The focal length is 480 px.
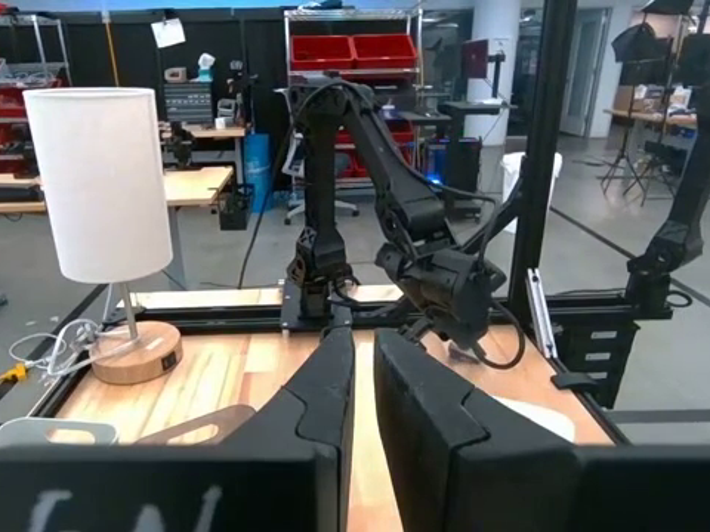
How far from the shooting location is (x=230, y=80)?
151.33 inches

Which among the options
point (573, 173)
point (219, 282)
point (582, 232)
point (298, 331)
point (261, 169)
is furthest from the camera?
point (573, 173)

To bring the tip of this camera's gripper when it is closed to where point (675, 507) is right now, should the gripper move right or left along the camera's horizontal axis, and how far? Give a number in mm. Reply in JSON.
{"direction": "right", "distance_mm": 21}

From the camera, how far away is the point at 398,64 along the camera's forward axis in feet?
13.762

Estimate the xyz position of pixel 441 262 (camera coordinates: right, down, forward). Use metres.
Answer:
(0.100, -0.004, 0.569)

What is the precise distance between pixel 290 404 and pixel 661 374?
258.3 cm

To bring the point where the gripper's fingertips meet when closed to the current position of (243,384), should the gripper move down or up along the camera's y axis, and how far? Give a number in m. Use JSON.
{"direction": "down", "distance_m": 0.154}

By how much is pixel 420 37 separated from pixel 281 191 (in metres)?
1.869

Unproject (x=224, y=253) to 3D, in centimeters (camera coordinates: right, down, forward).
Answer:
(-95.1, -9.1, 341.2)

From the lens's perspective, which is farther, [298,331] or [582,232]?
[582,232]

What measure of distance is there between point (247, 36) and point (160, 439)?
13.750ft

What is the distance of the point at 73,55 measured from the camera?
375.8cm

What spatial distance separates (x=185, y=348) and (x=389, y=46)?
4.060 metres

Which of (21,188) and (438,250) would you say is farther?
(21,188)

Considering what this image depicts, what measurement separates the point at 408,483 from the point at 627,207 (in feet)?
16.285

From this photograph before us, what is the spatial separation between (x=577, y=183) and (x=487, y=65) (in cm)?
173.4

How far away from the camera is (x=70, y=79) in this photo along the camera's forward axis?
3.801m

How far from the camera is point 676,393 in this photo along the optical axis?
208.6 cm

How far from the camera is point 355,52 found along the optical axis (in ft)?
13.747

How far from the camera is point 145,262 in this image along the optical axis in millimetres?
651

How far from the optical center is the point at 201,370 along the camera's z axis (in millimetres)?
717

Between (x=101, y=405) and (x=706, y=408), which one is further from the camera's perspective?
(x=706, y=408)

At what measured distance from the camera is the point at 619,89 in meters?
4.923

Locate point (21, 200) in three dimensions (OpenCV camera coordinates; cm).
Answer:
(-159.8, -31.6, 217.3)

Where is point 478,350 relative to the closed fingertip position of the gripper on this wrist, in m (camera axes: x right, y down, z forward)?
(0.181, 0.108, 0.621)

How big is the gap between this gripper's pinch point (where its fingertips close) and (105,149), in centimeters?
57.9

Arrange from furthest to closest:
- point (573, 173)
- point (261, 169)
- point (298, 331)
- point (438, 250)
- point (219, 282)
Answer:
point (573, 173)
point (261, 169)
point (219, 282)
point (298, 331)
point (438, 250)
